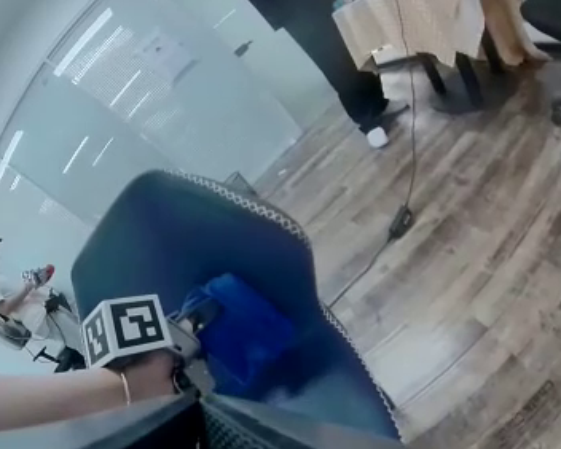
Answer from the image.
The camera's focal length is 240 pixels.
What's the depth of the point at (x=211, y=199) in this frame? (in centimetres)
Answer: About 29.5 centimetres from the camera.
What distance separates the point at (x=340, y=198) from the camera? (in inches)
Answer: It's roughly 57.6 inches from the lens.
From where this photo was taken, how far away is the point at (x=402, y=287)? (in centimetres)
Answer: Somewhere near 85.6 centimetres.
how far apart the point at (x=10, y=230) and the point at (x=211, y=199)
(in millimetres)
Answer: ~3033 millimetres
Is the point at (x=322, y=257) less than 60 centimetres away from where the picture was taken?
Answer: No.
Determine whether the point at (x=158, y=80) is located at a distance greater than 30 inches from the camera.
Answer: Yes.
